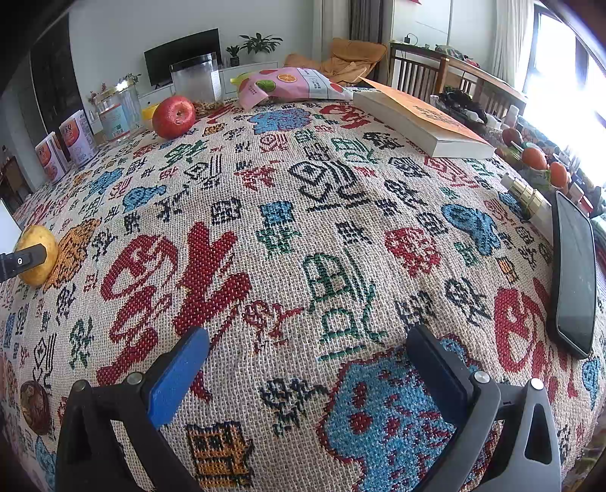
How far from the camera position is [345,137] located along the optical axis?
0.241 meters

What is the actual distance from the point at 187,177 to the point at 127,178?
0.111 metres

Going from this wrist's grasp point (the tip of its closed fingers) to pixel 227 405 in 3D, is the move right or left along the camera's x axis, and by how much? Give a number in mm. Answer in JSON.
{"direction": "left", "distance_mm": 39}

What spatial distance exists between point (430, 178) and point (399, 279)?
0.431ft

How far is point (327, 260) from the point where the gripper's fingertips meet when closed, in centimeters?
4.0

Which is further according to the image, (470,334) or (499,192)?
(499,192)

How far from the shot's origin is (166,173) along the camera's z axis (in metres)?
0.210

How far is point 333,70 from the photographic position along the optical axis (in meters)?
1.362

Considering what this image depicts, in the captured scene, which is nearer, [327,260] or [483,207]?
[327,260]

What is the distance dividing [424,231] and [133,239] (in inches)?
9.07

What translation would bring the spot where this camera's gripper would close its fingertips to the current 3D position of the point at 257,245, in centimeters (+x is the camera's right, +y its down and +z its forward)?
(-3.3, -4.7, 1.8)

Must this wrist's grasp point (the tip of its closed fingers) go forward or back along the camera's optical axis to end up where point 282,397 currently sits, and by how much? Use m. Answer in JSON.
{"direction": "back", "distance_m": 0.035}

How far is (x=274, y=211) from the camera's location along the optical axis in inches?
6.58

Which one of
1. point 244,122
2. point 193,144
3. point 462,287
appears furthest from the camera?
point 244,122

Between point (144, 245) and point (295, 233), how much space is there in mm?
120

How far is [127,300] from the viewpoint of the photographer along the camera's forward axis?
0.123 metres

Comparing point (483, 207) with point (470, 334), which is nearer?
point (470, 334)

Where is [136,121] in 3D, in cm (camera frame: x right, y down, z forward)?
(-33.7, -27.8, 30.9)

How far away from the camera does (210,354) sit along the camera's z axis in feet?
0.352

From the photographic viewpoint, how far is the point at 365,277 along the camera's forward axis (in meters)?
0.130

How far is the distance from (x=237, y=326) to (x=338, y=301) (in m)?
0.056

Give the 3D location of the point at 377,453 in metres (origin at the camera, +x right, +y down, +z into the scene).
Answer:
(0.032, 0.088, 0.076)

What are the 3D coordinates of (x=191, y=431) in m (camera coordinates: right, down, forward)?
(-0.056, 0.083, 0.081)

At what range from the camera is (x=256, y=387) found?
0.096 meters

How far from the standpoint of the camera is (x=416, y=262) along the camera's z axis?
0.139 m

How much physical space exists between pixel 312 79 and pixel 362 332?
0.411 meters

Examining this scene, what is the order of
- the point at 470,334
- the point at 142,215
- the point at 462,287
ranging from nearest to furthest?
1. the point at 470,334
2. the point at 462,287
3. the point at 142,215
